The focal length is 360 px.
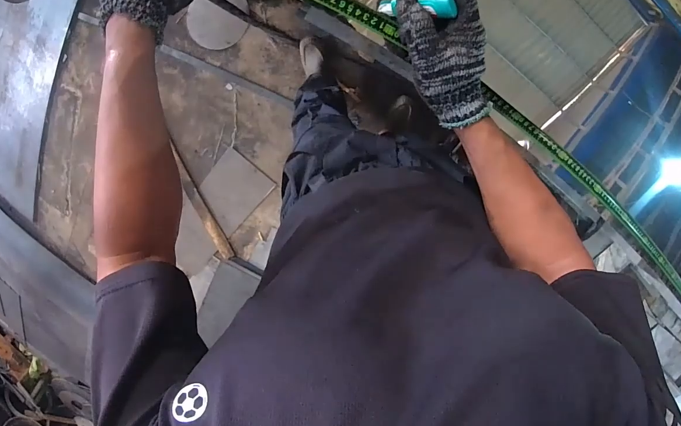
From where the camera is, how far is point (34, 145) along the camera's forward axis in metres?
1.432

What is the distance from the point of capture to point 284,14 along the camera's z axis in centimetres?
118.0

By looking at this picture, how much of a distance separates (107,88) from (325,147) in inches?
16.39

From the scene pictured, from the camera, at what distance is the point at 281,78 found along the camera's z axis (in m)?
1.301

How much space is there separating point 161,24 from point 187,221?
1465 mm

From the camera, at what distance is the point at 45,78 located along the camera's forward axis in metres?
1.258

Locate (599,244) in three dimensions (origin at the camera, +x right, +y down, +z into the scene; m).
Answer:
(1.409, 0.213, 1.568)

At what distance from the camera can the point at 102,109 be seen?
0.844 feet

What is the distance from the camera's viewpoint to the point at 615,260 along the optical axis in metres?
1.661

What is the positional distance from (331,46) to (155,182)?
1122 mm

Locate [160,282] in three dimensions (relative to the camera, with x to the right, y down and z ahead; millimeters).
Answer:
(-139, 57, 252)

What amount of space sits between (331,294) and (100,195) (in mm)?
225

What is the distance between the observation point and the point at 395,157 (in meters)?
0.613

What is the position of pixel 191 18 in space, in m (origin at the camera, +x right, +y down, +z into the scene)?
(-0.578, -0.747, 1.158)

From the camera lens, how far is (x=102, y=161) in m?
0.267

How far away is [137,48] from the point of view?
23.9 centimetres

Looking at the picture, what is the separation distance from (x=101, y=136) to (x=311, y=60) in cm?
107.0
